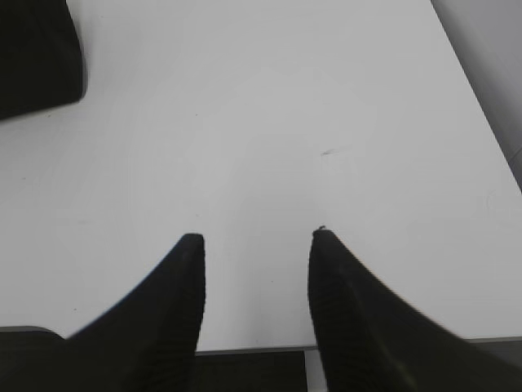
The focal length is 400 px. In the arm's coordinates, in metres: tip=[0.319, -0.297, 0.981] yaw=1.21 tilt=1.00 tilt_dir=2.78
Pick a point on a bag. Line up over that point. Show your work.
Bag: at (37, 48)
Where the gripper would land: (256, 368)
Offset right in the image ≈ -0.190 m
Offset up in the image ≈ 0.251 m
Image right, in the arm's axes = (cos(yaw), sin(yaw)) = (cos(1.21), sin(1.21)) = (0.353, 0.936)
Image up, in the arm's axes = (-sin(yaw), cos(yaw)) = (-0.936, 0.353)
Move = offset right × image right + offset up × image up = -0.190 × (0.353, 0.936) + 0.251 × (-0.936, 0.353) = (-0.302, -0.089) m
New position = tip + move = (0.319, -0.297) + (-0.302, -0.089) = (0.017, -0.386) m
Distance to move = √((-0.302)² + (-0.089)²) = 0.315 m
Lined up already (within 0.02 m)? 0.315 ≥ 0.02, so no
